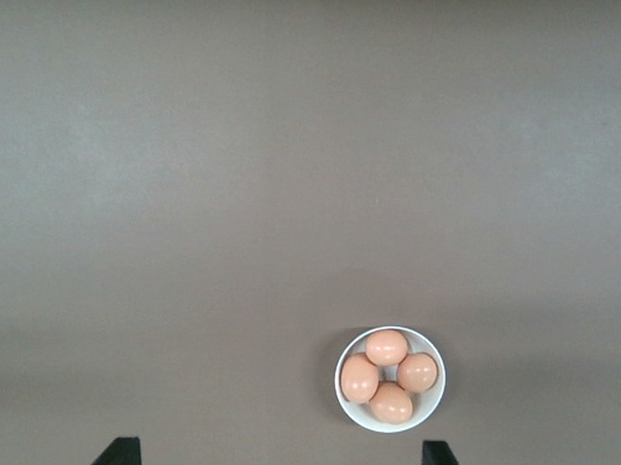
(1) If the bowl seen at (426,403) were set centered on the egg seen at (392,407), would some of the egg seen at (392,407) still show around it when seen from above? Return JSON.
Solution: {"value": "no"}
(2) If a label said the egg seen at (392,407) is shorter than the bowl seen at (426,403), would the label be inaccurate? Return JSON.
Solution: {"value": "no"}
